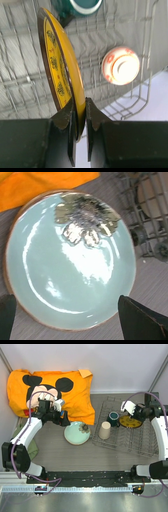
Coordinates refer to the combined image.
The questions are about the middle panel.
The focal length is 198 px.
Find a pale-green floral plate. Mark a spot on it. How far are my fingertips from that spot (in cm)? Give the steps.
Where the fingertips would meet: pixel (66, 298), depth ≈ 14.9 cm
Pale-green floral plate: pixel (70, 261), depth ≈ 29.1 cm
Forward = object depth - fingertip depth = 29.1 - 14.9 = 14.2 cm
Right of the fingertips ≈ 0.3 cm
Down from the fingertips ≈ -3.8 cm
Total distance = √(forward² + right² + down²) = √(14.2² + 0.3² + (-3.8)²) = 14.7 cm
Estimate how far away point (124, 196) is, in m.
0.346
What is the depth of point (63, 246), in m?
0.287
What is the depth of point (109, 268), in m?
0.310
